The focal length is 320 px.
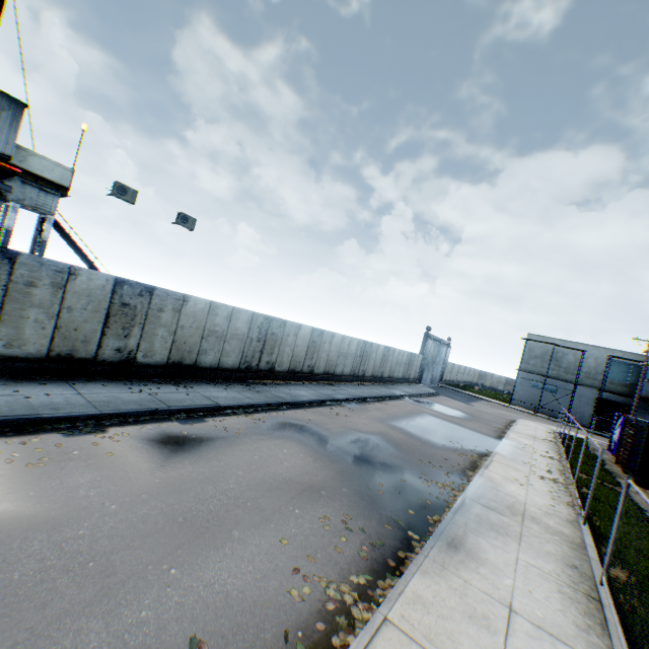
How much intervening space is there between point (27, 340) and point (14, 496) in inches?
231

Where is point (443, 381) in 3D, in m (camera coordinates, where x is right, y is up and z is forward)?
(17.95, -8.63, 48.88)

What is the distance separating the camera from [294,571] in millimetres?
4961

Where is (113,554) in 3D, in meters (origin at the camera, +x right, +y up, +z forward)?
(-2.88, -3.13, 4.42)

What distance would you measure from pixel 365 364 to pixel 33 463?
72.8 feet

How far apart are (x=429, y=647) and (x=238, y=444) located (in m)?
6.19

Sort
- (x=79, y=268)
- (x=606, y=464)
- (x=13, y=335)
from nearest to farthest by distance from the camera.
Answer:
(x=13, y=335) < (x=79, y=268) < (x=606, y=464)

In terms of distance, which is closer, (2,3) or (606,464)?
(2,3)

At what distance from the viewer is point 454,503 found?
877cm

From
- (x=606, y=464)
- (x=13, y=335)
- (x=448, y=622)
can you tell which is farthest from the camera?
(x=606, y=464)

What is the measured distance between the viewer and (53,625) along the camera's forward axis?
11.1ft

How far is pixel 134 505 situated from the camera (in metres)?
5.48

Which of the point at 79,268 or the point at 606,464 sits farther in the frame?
the point at 606,464

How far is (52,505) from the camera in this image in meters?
5.00

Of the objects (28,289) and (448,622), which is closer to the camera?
(448,622)

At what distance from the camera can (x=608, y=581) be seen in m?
6.89

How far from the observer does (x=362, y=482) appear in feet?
28.4

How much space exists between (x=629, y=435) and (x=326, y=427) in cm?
1845

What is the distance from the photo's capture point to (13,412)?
7.11 m

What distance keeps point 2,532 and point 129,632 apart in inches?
93.3

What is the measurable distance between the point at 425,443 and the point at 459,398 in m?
25.5

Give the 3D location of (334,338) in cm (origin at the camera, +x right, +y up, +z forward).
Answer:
(65, -92, 2175)

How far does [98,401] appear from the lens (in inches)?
351
